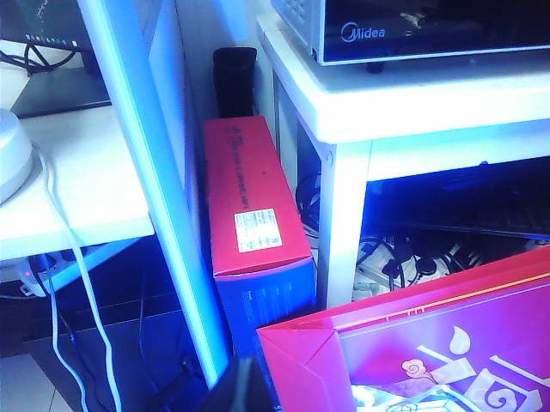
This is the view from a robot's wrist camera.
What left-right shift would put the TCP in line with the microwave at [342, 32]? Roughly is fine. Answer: 6 cm right
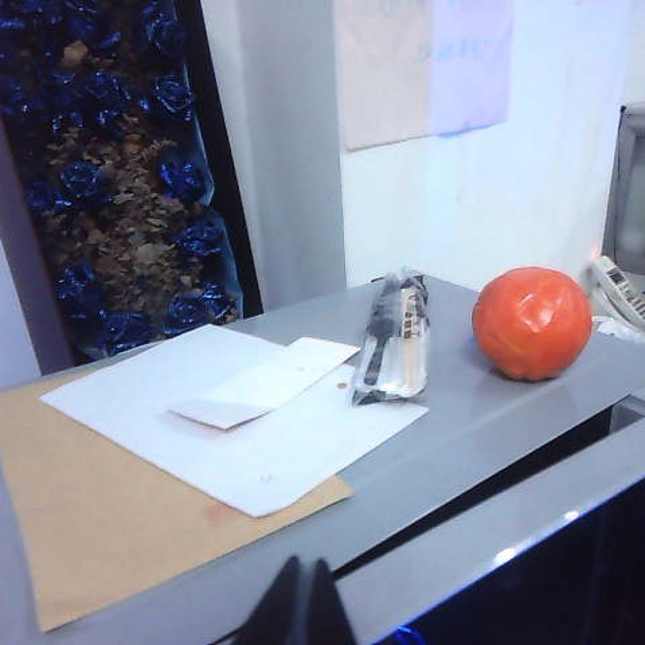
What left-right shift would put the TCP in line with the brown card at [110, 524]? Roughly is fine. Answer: 11 cm left
